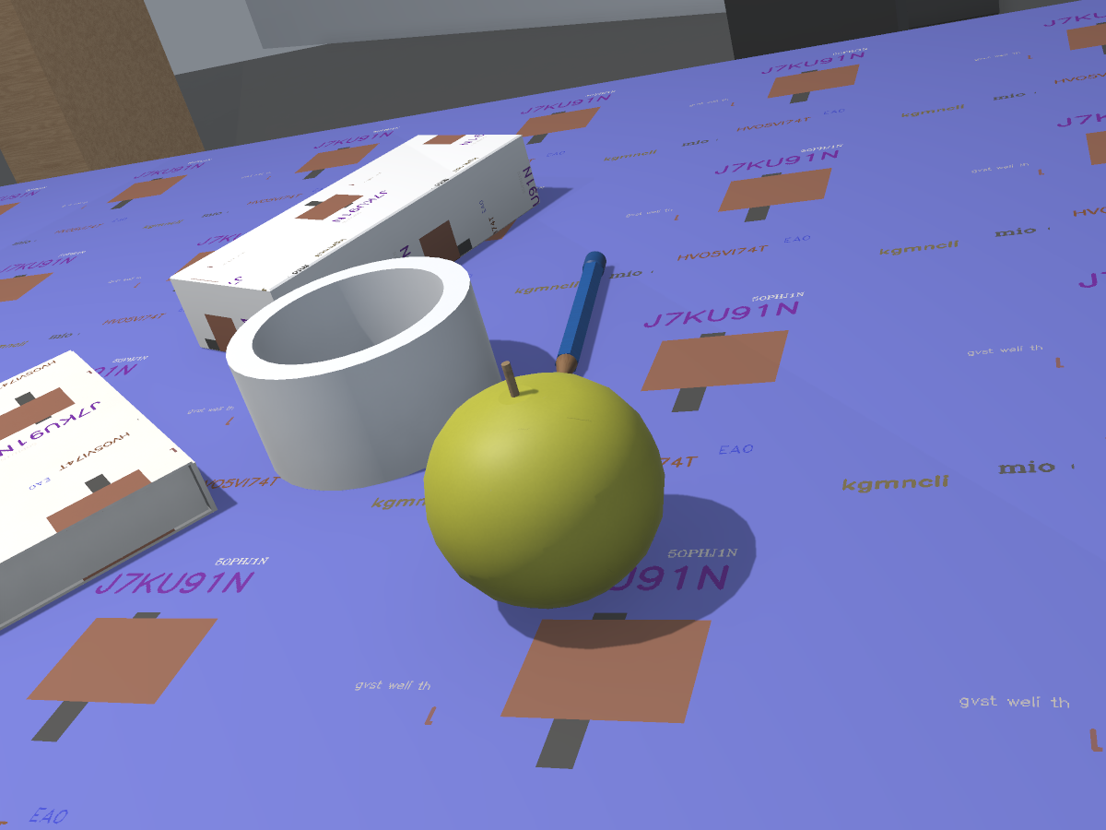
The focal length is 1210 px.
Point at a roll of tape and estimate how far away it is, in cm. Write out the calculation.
Pixel: (369, 390)
Endpoints: (249, 414), (486, 335)
Size in pixels = sqrt((486 - 249)**2 + (414 - 335)**2) = 250 px
Physical size ~ 9.2 cm
Distance from the camera = focal length * physical size / size in pixels = 1210 * 9.2 / 250 = 44.5 cm
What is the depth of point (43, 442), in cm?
49.2
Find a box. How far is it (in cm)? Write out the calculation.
Pixel: (364, 226)
Endpoints: (196, 335), (524, 147)
Size in pixels = sqrt((524 - 196)**2 + (335 - 147)**2) = 378 px
Physical size ~ 19.5 cm
Distance from the camera = focal length * physical size / size in pixels = 1210 * 19.5 / 378 = 62.4 cm
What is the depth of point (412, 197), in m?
0.589
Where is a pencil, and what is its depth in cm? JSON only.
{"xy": [581, 313], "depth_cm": 50.0}
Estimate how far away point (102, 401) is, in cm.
51.3
